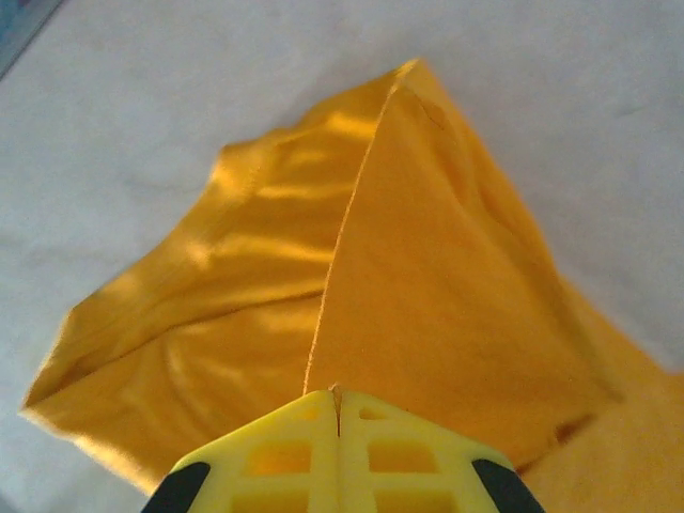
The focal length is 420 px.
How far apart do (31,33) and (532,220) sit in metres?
0.30

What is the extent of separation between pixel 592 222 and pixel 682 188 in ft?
0.15

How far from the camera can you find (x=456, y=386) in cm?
21.7

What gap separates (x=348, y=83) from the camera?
0.22 m

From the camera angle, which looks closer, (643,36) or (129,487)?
(643,36)

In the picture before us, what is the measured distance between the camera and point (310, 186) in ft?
0.75

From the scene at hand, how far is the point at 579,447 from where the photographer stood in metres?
0.21

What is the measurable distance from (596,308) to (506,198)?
0.255 ft

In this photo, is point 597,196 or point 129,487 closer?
point 597,196

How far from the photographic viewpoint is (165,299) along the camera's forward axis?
0.774 ft

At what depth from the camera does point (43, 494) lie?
0.26 meters

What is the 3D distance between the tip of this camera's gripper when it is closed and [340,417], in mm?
17

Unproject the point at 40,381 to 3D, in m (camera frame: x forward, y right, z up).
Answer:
(0.230, -0.164, -0.068)

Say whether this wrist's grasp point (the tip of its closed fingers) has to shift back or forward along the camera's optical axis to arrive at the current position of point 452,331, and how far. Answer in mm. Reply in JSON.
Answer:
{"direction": "forward", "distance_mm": 124}

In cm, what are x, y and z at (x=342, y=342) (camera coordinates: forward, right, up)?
(21.9, 0.3, -4.4)

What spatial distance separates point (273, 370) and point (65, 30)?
0.22 meters

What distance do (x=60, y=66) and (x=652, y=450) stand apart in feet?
1.26

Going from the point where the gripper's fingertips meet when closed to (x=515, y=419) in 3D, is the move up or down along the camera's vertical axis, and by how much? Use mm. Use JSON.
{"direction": "down", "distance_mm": 48}

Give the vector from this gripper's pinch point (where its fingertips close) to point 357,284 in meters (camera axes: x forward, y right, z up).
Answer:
(0.128, 0.011, 0.021)

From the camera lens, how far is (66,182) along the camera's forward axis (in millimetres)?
243

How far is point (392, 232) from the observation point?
0.22 meters

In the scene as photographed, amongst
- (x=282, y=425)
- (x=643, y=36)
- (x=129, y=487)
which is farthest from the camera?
(x=129, y=487)

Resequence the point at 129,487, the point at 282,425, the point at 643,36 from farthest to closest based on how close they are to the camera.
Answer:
the point at 129,487 > the point at 643,36 > the point at 282,425

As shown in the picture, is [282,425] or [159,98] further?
[159,98]

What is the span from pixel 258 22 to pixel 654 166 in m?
0.22

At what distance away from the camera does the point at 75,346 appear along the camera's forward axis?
237 mm

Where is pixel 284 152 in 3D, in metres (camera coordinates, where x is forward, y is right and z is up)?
(0.226, -0.027, 0.057)
